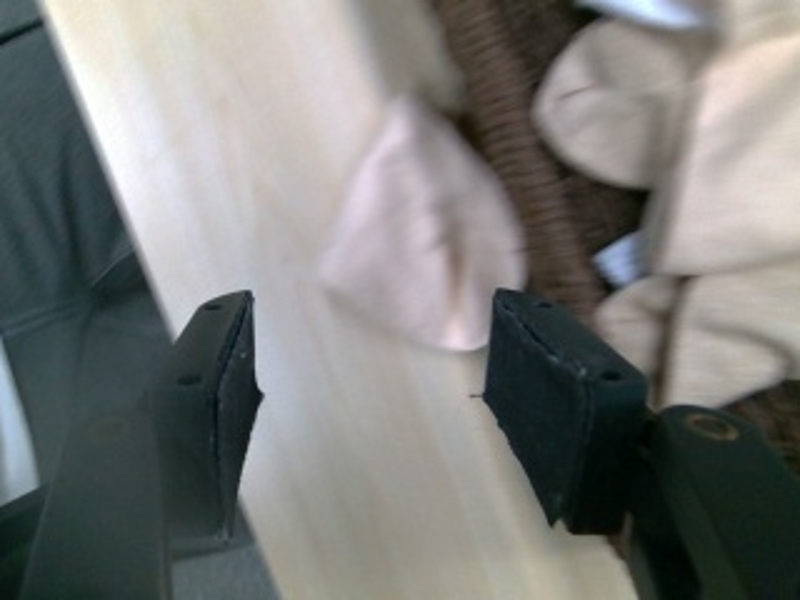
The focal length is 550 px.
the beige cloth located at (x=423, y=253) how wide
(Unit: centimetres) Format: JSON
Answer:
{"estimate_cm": 8.6}
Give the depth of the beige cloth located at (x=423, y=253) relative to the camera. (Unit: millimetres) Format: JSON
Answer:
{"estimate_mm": 251}
